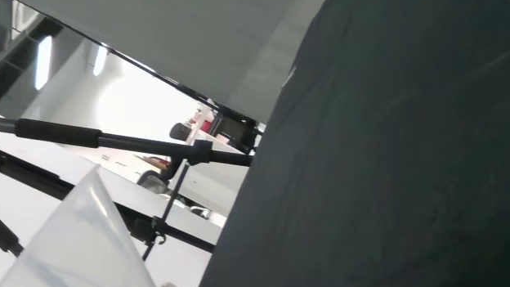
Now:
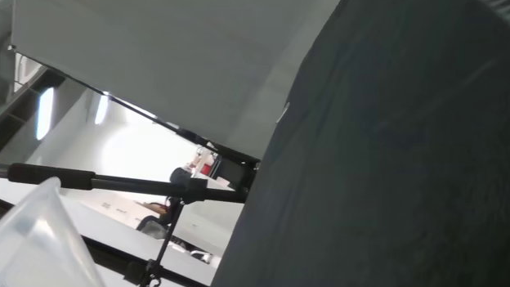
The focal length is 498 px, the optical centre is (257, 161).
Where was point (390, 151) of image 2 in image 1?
[402, 132]
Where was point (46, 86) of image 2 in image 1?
[45, 34]
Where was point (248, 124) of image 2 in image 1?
[251, 83]
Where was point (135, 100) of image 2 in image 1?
[134, 55]
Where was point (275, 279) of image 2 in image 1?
[282, 245]
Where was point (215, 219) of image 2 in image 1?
[214, 176]
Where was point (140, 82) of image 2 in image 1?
[142, 35]
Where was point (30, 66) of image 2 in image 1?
[28, 13]
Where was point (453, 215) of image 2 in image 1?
[463, 203]
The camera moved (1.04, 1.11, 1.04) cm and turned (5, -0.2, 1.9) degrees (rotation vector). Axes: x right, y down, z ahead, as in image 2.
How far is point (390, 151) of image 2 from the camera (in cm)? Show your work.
In image 1: (402, 132)
Lens distortion: small
Without the rotation = (402, 132) rotated by (-5, 0.2, -1.9) degrees = (403, 171)
Shift in y = 171 - 151 = 20 px
Pixels from centre = 171 - 161 = 10 px
Depth = (focal length * move down - pixels from centre * move ahead) / shift = (498 * 1.11 - 10 * 1.04) / 20 = (552.78 - 10.4) / 20 = 542.38 / 20 = 27.1 cm
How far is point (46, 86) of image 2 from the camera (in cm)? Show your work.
In image 1: (45, 34)
Lens distortion: small
Without the rotation = (45, 34) rotated by (-5, 0.2, -1.9) degrees = (47, 86)
Shift in x = 47 - 46 = 1 px, too small to triangulate
Depth ≈ 561.2 cm
